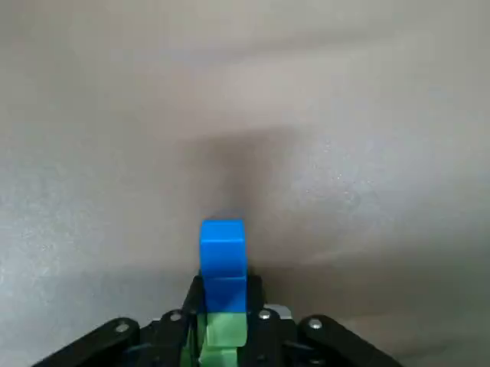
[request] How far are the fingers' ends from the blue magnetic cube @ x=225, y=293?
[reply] Distance is 0.019 m.
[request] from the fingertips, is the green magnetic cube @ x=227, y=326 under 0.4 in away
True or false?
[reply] false
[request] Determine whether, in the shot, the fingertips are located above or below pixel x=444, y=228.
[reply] The fingertips appear below pixel x=444, y=228 in the shot.
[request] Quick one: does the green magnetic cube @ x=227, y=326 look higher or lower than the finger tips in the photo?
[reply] The green magnetic cube @ x=227, y=326 is lower in the photo.
